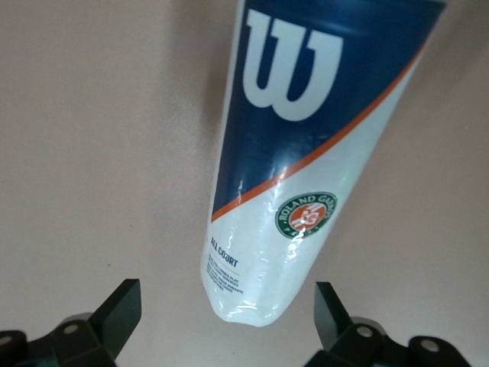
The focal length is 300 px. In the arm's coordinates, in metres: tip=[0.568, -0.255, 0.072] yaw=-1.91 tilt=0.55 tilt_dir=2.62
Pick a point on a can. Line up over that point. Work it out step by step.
Can: pixel (306, 153)
Spot straight below the gripper: (231, 281)
Gap right in the picture ≈ 0.034 m
Gap up in the picture ≈ 0.089 m
Picture right, in the arm's axes = (cos(yaw), sin(yaw)) = (cos(-1.91), sin(-1.91)) = (-0.333, -0.943)
Picture up, in the arm's axes = (-sin(yaw), cos(yaw)) = (0.943, -0.333)
Move = gap right × picture right + gap up × picture up = 0.034 × (-0.333, -0.943) + 0.089 × (0.943, -0.333) = (0.073, -0.062) m
New position = tip + move = (0.568, -0.255) + (0.073, -0.062) = (0.641, -0.317) m
Distance to move = √(0.073² + (-0.062)²) = 0.096 m
Lined up already (within 0.02 m)? 0.096 ≥ 0.02, so no
